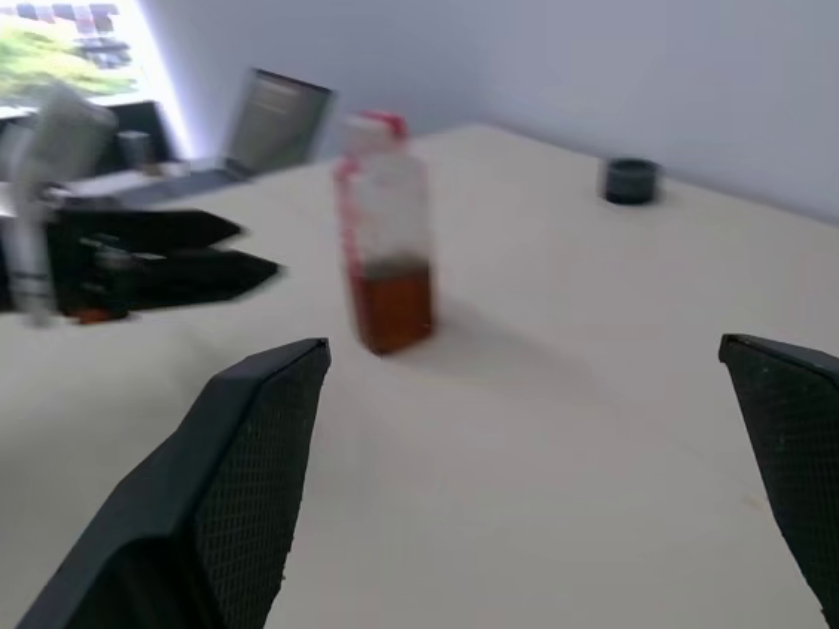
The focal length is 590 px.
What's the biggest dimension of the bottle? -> 16.0 cm.
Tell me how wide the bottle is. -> 5.4 cm.
